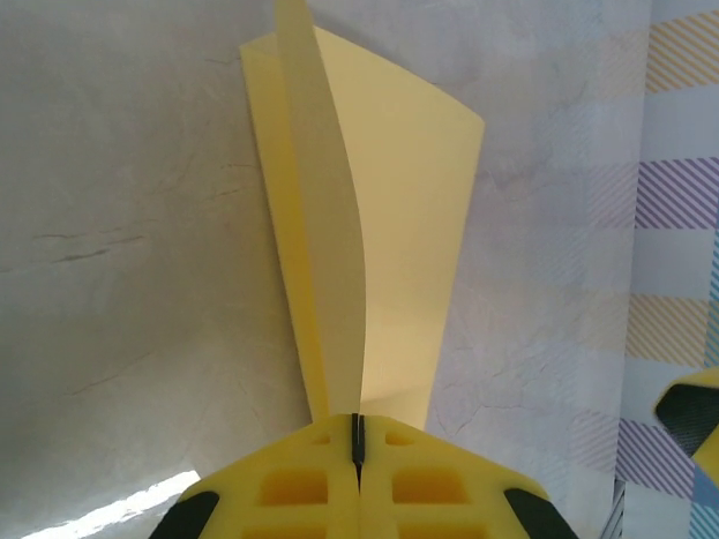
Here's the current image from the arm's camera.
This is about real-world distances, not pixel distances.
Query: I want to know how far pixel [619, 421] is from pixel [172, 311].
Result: A straight line from pixel [619, 421] to pixel [172, 311] would be 66.0 centimetres long.
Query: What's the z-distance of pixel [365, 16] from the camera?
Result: Seen from the camera, pixel [365, 16] lies at a depth of 15.0 centimetres.
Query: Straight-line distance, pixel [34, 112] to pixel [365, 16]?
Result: The direct distance between pixel [34, 112] and pixel [365, 16] works out to 10.7 centimetres.
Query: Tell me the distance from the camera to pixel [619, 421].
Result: The estimated depth of pixel [619, 421] from the camera is 60.2 centimetres.
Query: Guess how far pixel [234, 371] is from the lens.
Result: The distance from the camera to pixel [234, 371] comes out to 12.1 centimetres.
